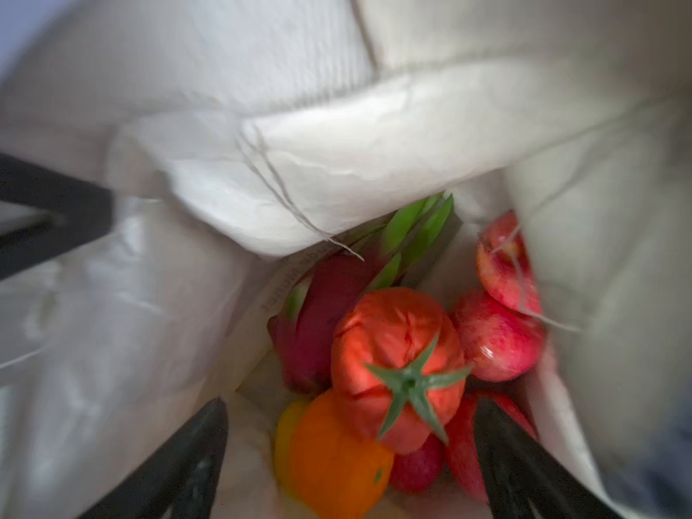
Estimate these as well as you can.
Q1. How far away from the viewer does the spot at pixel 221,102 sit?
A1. 8.0cm, roughly.

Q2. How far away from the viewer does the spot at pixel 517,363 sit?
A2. Around 18.8cm.

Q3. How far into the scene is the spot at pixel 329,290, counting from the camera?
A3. Somewhere near 20.9cm.

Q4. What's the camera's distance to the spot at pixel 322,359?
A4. Maybe 20.2cm.

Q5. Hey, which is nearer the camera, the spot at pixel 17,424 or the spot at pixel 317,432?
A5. Closer: the spot at pixel 17,424

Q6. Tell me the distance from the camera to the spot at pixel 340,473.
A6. 16.7cm.

